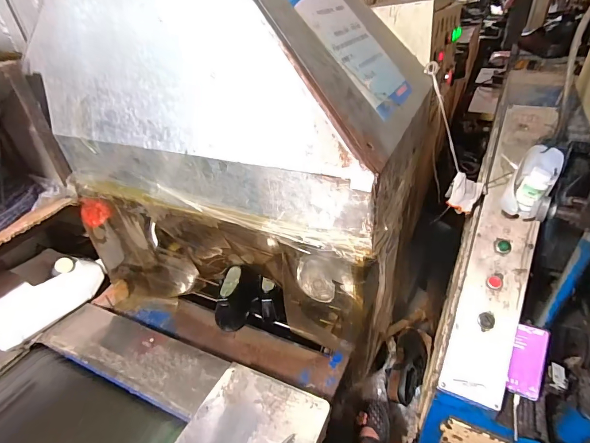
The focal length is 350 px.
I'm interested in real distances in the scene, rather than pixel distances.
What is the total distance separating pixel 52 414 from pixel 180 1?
2.606 ft

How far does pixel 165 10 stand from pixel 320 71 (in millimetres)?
273

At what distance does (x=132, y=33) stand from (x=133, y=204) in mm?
341

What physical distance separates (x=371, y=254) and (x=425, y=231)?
116.8 cm

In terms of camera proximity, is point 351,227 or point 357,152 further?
point 351,227

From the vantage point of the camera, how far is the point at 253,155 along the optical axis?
55.8 cm

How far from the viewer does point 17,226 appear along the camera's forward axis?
73.8 cm

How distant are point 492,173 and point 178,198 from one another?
0.758 meters

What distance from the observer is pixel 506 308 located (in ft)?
2.617

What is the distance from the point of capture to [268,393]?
26.25 inches

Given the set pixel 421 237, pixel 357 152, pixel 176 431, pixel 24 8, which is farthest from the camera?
pixel 421 237

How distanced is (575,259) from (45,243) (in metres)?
1.285

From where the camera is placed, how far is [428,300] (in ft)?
4.713

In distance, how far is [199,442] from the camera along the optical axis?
59.5 cm

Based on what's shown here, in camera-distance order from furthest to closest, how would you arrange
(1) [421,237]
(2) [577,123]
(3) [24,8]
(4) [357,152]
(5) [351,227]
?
(1) [421,237] > (3) [24,8] > (2) [577,123] > (5) [351,227] > (4) [357,152]

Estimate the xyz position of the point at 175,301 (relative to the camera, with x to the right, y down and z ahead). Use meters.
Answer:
(-0.334, 0.225, 0.978)

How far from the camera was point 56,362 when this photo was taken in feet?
2.612

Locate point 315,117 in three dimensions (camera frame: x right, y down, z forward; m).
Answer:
(0.030, -0.149, 0.501)

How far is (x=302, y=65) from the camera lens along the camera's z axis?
500 millimetres

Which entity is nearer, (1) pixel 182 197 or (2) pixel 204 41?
(2) pixel 204 41

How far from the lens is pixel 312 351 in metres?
0.823

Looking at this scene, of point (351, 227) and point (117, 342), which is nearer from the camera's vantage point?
point (351, 227)

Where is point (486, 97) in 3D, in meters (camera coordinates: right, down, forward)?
(1.169, -0.758, 2.134)
